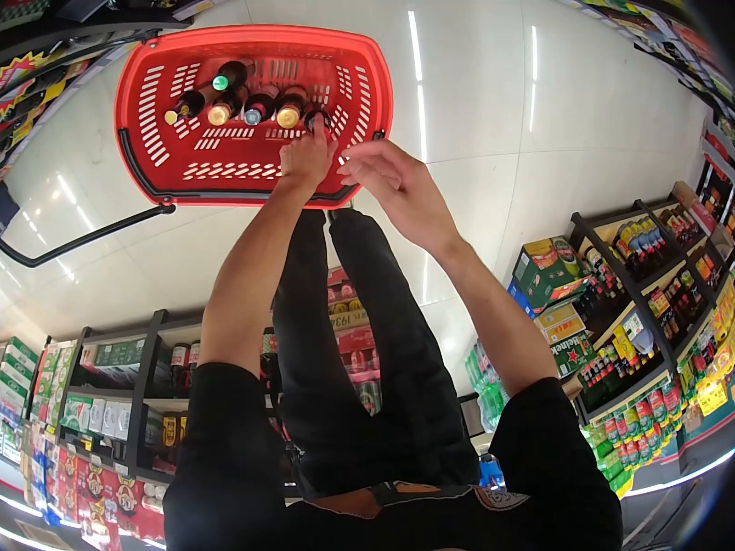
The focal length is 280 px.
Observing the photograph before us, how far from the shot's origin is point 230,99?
16.48 inches

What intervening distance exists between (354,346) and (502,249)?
2.680 ft

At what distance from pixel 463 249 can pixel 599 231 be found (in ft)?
4.122

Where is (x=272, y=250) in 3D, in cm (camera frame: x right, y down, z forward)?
(-11.2, -2.9, 31.9)

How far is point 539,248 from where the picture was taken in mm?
1178

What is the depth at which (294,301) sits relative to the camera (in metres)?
0.511

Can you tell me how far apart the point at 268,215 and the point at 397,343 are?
13.59 inches

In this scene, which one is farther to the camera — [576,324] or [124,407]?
[576,324]

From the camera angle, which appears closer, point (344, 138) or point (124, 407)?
point (344, 138)

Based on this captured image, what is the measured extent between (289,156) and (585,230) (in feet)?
4.507

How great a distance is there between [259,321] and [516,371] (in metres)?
0.306

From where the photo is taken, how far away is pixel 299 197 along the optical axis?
382mm

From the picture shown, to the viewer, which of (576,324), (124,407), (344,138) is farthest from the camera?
(576,324)

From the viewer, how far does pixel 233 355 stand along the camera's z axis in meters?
0.242

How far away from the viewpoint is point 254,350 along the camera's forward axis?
268 mm

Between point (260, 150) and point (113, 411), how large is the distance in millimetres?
1180

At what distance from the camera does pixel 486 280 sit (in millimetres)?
282

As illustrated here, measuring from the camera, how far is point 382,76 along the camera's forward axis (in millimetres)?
351

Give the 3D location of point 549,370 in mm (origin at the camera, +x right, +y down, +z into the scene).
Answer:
(228, 118, 282)

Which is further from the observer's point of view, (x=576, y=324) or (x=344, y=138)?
(x=576, y=324)

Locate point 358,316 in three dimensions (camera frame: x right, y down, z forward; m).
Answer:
(-0.029, 0.140, 0.954)

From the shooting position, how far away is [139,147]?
1.136 ft

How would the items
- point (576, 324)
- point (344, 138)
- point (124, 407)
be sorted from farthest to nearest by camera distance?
point (576, 324) → point (124, 407) → point (344, 138)
